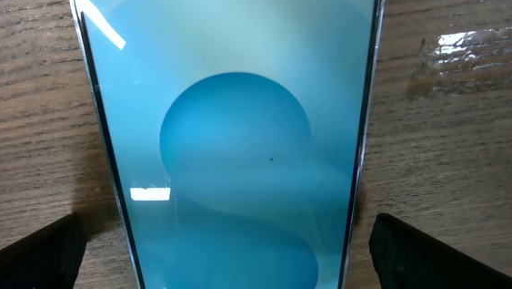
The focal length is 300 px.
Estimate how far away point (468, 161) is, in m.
0.096
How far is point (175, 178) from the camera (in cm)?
8.9
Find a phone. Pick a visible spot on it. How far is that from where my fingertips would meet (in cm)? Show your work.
Where the fingertips would meet: at (226, 230), depth ≈ 9.5 cm
Phone: at (230, 46), depth ≈ 7.5 cm
Ahead = object depth − fingertip depth = 7.5 − 9.5 = -2.0 cm
Right of the fingertips ≈ 0.1 cm
Down from the fingertips ≈ -5.4 cm
Total distance = √(ahead² + right² + down²) = √((-2.0)² + 0.1² + (-5.4)²) = 5.8 cm
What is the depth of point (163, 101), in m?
0.080
